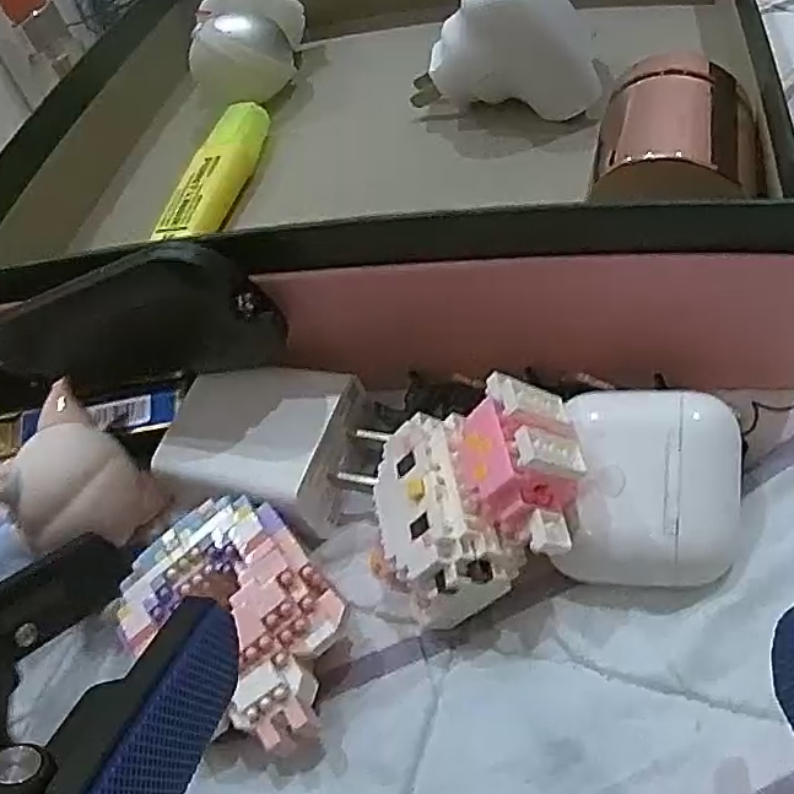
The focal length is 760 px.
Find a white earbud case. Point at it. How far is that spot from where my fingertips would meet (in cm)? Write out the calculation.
Where the fingertips would meet: at (506, 617), depth ≈ 12.9 cm
White earbud case: at (663, 489), depth ≈ 15.2 cm
Ahead = object depth − fingertip depth = 15.2 − 12.9 = 2.3 cm
Right of the fingertips ≈ 3.2 cm
Down from the fingertips ≈ -2.0 cm
Straight-line distance = √(ahead² + right² + down²) = √(2.3² + 3.2² + (-2.0)²) = 4.4 cm
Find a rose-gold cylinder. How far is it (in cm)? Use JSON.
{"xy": [675, 133], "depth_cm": 17.9}
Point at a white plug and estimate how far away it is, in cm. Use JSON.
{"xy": [516, 47], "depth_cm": 23.2}
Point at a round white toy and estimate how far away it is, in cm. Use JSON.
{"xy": [239, 41], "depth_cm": 27.5}
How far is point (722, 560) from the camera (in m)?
0.152
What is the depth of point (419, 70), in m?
0.299
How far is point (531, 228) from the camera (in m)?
0.155
